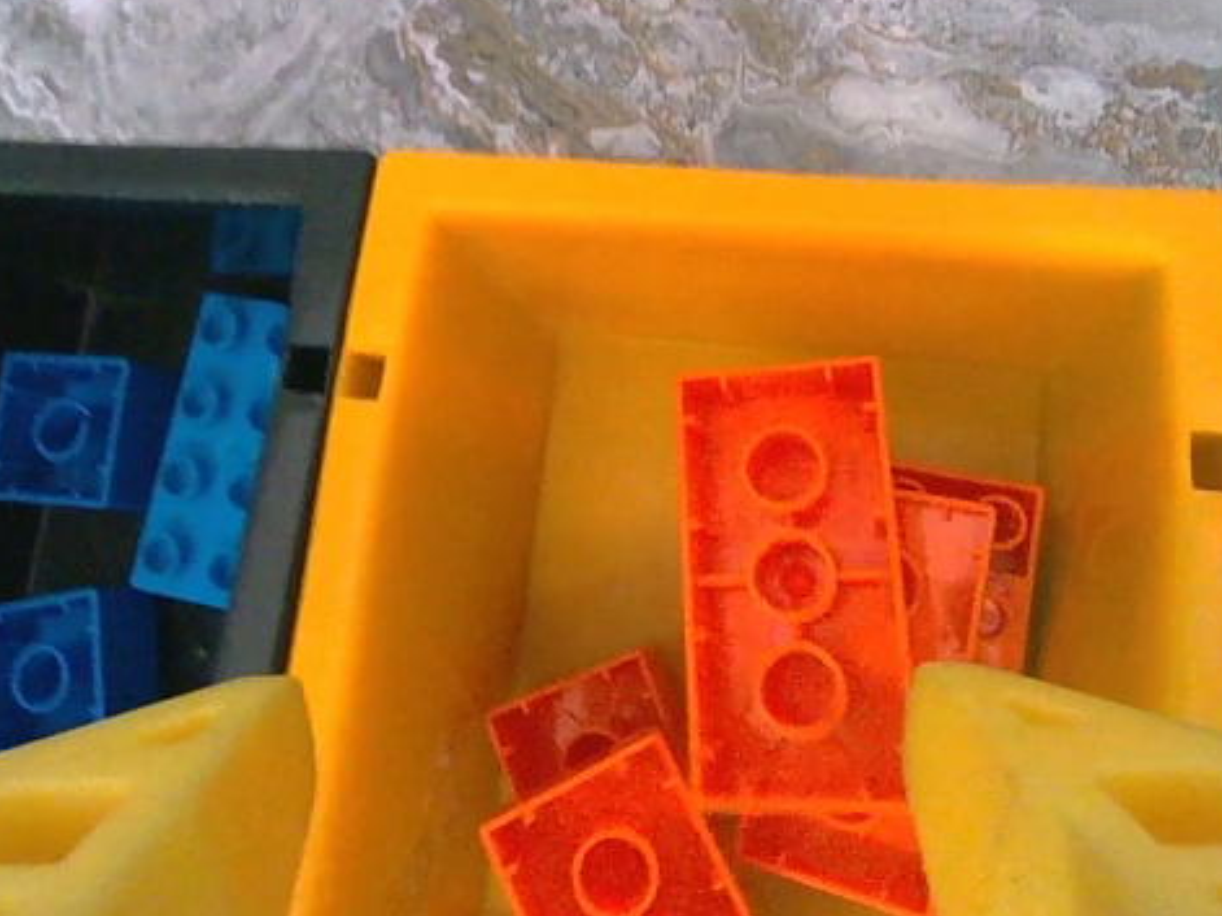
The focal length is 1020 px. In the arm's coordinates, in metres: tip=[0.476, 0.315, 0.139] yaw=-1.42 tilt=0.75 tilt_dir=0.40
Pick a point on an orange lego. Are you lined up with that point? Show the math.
Orange lego: pixel (608, 865)
Where the gripper would land if it went straight down: (694, 683)
Error right in the picture: about -0.017 m
Error up in the picture: about -0.028 m
Picture right, in the arm's axes = (cos(yaw), sin(yaw)) = (cos(-1.42), sin(-1.42)) = (0.150, -0.989)
Picture up, in the arm's axes = (-sin(yaw), cos(yaw)) = (0.989, 0.150)
Move = error right * picture right + error up * picture up = -0.017 * (0.150, -0.989) + (-0.028) * (0.989, 0.150) = (-0.030, 0.013) m
New position = tip + move = (0.476, 0.315) + (-0.030, 0.013) = (0.446, 0.328) m
Distance to move = sqrt((-0.030)^2 + 0.013^2) = 0.033 m
Lined up (within 0.02 m)? 0.033 >= 0.02, so no
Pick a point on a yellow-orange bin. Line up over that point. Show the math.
Yellow-orange bin: pixel (1057, 333)
Where the gripper would land if it went straight down: (694, 683)
Error right in the picture: about 0.059 m
Error up in the picture: about 0.053 m
Picture right, in the arm's axes = (cos(yaw), sin(yaw)) = (cos(-1.42), sin(-1.42)) = (0.150, -0.989)
Picture up, in the arm's axes = (-sin(yaw), cos(yaw)) = (0.989, 0.150)
Move = error right * picture right + error up * picture up = 0.059 * (0.150, -0.989) + 0.053 * (0.989, 0.150) = (0.061, -0.050) m
New position = tip + move = (0.476, 0.315) + (0.061, -0.050) = (0.537, 0.265) m
Distance to move = sqrt(0.061^2 + (-0.050)^2) = 0.079 m
Lined up to begin with (within 0.02 m)? 0.079 >= 0.02, so no
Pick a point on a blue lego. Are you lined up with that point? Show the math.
Blue lego: pixel (221, 413)
Where the gripper would land if it went straight down: (694, 683)
Error right in the picture: about -0.102 m
Error up in the picture: about 0.053 m
Picture right, in the arm's axes = (cos(yaw), sin(yaw)) = (cos(-1.42), sin(-1.42)) = (0.150, -0.989)
Picture up, in the arm's axes = (-sin(yaw), cos(yaw)) = (0.989, 0.150)
Move = error right * picture right + error up * picture up = -0.102 * (0.150, -0.989) + 0.053 * (0.989, 0.150) = (0.037, 0.109) m
New position = tip + move = (0.476, 0.315) + (0.037, 0.109) = (0.513, 0.424) m
Distance to move = sqrt(0.037^2 + 0.109^2) = 0.115 m
Lined up (within 0.02 m)? 0.115 >= 0.02, so no
